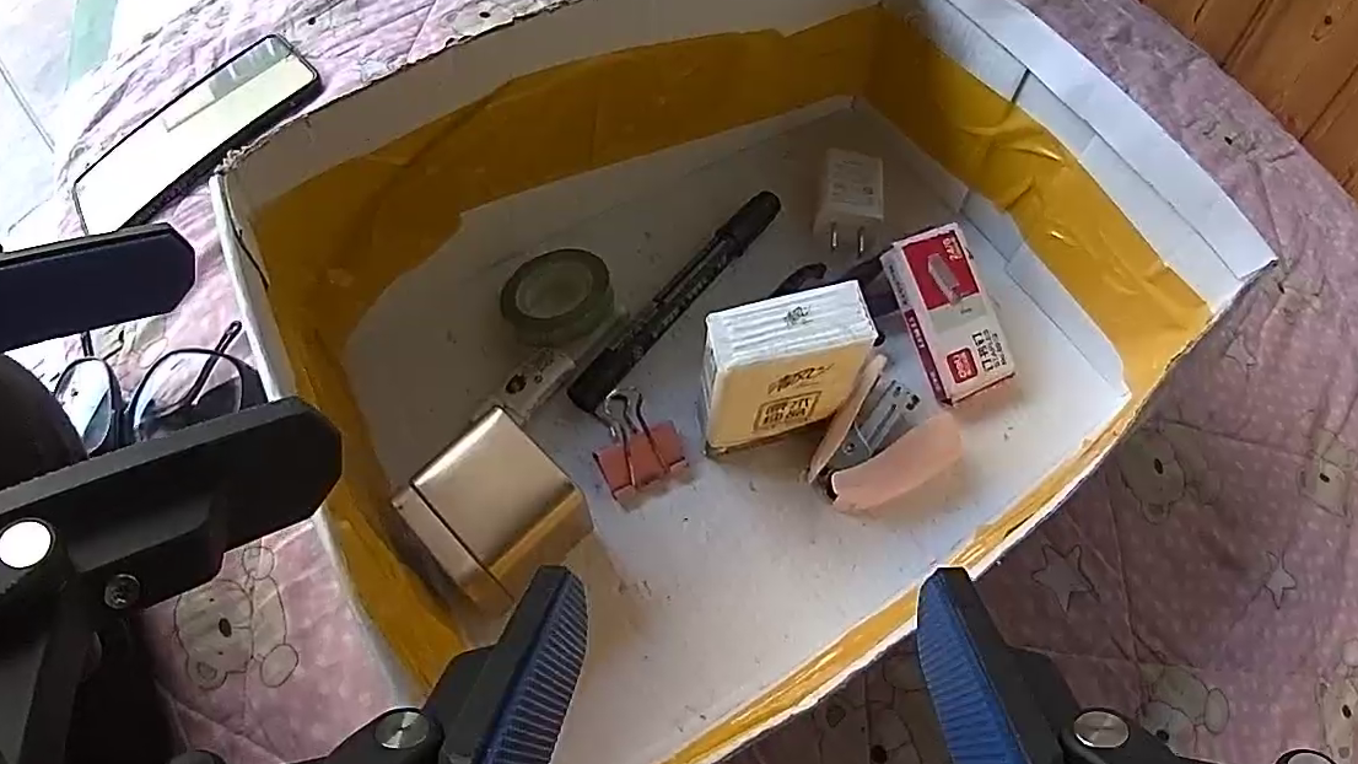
<question>To drag a cursor across this photo from the white plug to the green tape roll, which way would you move the mouse, right or left?</question>
<answer>left</answer>
<question>Explaining to a person looking back at the camera: is the orange clip on their right or left relative to the peach stapler?</question>
<answer>right</answer>
<question>Hooking the peach stapler and towing it leftward across the picture would take it which way, away from the centre or toward the centre?</question>
<answer>toward the centre</answer>
<question>To reach the white plug starting at the gold block at pixel (494, 526), which would be the wrong way to move in the image, right or left?</question>
<answer>left</answer>
<question>Suppose the white packet at pixel (788, 378) is pushed on its right side, camera view. Does it slide toward the green tape roll?</question>
<answer>yes</answer>
